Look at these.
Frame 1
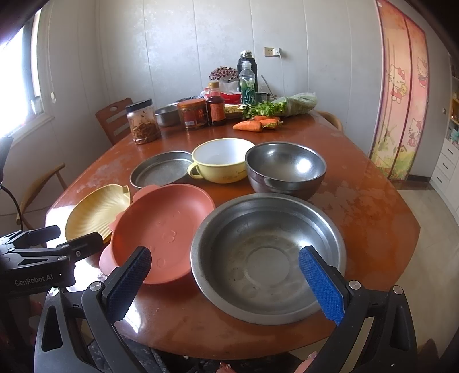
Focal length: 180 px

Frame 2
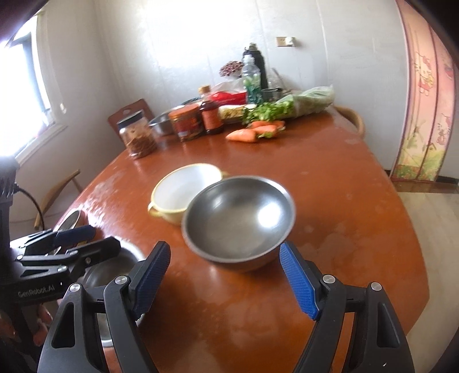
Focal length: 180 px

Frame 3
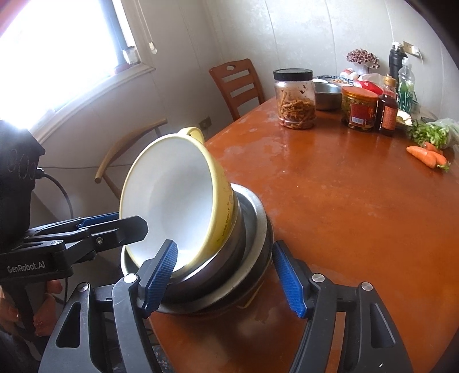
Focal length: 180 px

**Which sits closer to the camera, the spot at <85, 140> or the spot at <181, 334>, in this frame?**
The spot at <181, 334>

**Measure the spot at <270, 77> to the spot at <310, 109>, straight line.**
Roughly 97.6 centimetres

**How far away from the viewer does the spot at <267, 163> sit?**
Roughly 30.4 centimetres

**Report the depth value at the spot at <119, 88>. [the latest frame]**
Roughly 67.4 centimetres

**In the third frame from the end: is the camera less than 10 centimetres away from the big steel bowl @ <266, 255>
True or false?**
False

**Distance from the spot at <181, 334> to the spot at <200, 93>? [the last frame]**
Roughly 129.8 centimetres

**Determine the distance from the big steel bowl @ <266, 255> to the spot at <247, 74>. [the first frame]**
Roughly 71.8 centimetres

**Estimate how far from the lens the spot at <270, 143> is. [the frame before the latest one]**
Roughly 40.5 centimetres

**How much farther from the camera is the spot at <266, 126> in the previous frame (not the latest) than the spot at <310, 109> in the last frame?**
8.3 centimetres

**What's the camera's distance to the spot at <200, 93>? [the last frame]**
Roughly 109.1 centimetres

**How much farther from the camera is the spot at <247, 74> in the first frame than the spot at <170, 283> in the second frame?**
41.9 centimetres

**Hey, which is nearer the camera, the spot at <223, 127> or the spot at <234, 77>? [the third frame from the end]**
The spot at <223, 127>

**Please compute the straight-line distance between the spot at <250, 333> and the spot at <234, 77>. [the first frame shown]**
Roughly 120.3 centimetres

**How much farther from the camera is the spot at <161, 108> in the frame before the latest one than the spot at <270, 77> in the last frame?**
21.0 centimetres

